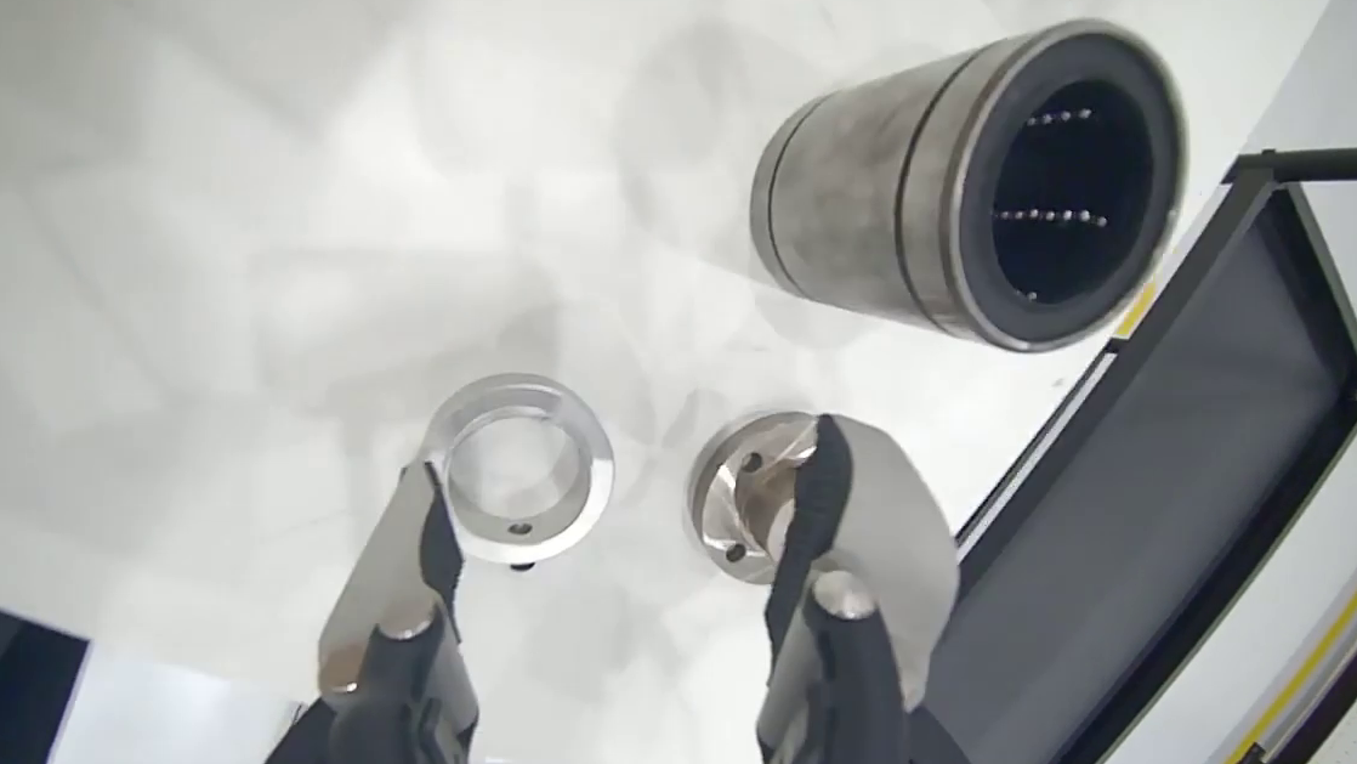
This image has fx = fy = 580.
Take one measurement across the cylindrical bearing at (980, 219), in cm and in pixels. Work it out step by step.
Actual span: about 5.3 cm
Edge pixels: (932, 62), (1021, 350)
Apparent span = sqrt((1021 - 932)^2 + (350 - 62)^2) = 301 px
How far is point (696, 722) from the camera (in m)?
0.213
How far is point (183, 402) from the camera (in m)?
0.134
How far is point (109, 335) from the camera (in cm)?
12.5
